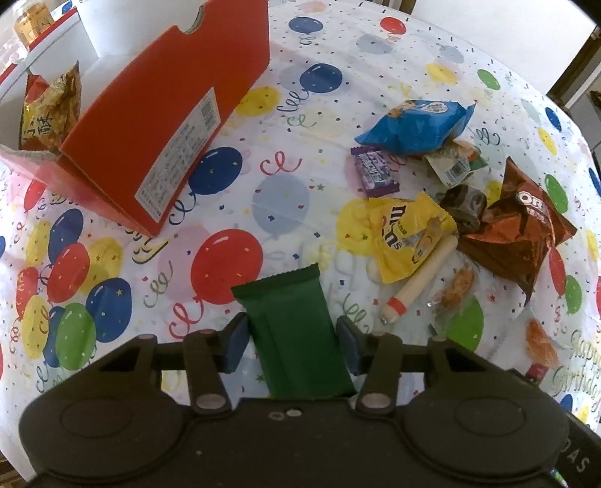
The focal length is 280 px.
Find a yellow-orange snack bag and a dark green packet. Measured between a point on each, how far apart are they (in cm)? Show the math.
Yellow-orange snack bag: at (408, 229), depth ~ 15.1 cm
Dark green packet: at (293, 332), depth ~ 14.5 cm
Difference across the image ~ 8.6 cm
Depth difference = 15.1 - 14.5 = 0.6 cm
Distance = sqrt(difference across the image**2 + depth difference**2) = sqrt(8.6**2 + 0.6**2) = 8.6 cm
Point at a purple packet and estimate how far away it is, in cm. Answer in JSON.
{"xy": [370, 161], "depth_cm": 18.9}
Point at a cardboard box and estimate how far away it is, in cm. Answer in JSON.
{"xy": [159, 92], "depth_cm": 12.0}
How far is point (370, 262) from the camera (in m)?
0.178
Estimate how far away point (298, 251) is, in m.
0.179
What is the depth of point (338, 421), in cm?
5.5
